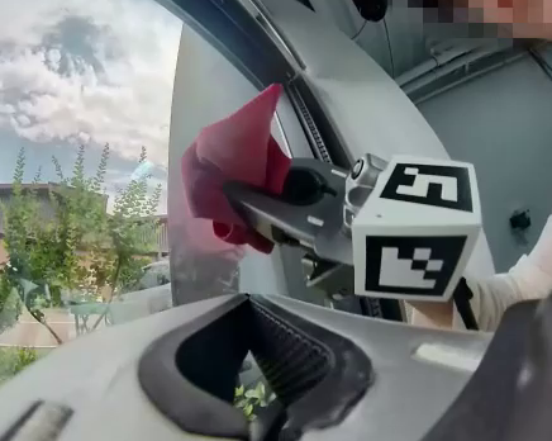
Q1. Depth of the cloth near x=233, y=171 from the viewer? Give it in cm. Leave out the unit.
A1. 14

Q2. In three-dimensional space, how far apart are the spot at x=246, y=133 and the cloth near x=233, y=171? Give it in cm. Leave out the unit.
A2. 3

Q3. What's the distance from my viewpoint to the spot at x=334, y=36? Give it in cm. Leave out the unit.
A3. 53

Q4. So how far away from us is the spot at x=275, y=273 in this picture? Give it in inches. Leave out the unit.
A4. 19

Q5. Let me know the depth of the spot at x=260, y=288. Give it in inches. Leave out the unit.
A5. 21

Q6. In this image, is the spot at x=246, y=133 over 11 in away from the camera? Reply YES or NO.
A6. NO

